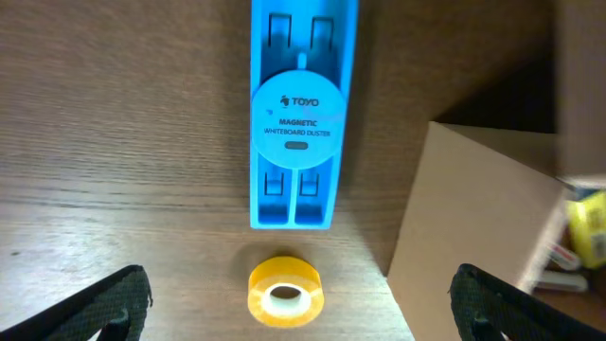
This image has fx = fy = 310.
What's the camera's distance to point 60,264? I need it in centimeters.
That's 21.8 centimeters.
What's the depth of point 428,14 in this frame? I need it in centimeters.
Around 17.9 centimeters.
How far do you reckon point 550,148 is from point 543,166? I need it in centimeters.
I get 4.1 centimeters.
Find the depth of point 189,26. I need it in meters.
It's 0.170 meters away.
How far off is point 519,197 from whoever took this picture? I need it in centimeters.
Roughly 13.0 centimeters.
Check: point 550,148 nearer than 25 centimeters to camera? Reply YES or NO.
YES
